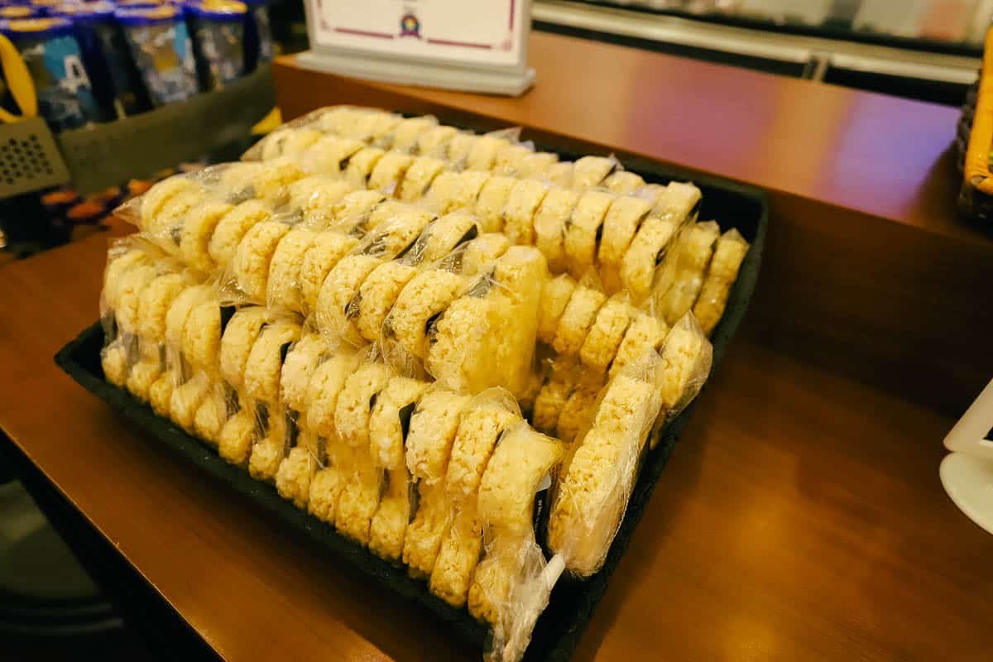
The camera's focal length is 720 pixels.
Give me the depth of the rice crispy treat at pixel [477, 441]. Answer in inches.
Answer: 11.1
